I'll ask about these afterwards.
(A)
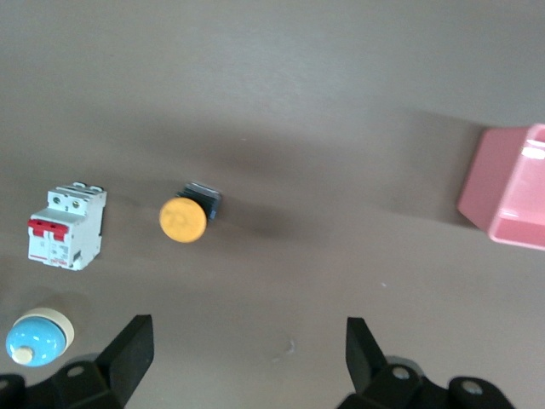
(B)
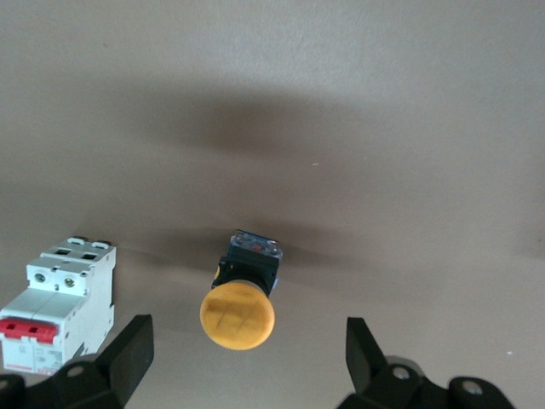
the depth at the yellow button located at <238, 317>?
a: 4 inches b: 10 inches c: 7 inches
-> c
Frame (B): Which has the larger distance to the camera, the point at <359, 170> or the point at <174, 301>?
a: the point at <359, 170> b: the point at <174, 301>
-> b
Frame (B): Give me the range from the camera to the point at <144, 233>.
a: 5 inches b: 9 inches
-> b
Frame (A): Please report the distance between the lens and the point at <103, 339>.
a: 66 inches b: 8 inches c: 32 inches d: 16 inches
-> d
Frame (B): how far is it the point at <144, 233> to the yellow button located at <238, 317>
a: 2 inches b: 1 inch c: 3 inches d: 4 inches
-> d
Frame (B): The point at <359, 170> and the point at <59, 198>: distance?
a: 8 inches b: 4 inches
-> a
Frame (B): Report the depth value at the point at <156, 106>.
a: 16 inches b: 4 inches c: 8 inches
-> c
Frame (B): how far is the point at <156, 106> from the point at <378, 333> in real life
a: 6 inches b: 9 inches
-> b
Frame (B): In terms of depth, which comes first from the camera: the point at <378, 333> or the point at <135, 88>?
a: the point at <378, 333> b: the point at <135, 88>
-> b
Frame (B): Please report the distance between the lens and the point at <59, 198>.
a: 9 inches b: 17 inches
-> a
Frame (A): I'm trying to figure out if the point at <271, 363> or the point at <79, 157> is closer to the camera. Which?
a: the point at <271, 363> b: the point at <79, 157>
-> b
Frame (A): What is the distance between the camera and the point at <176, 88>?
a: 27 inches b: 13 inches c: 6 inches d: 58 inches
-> b
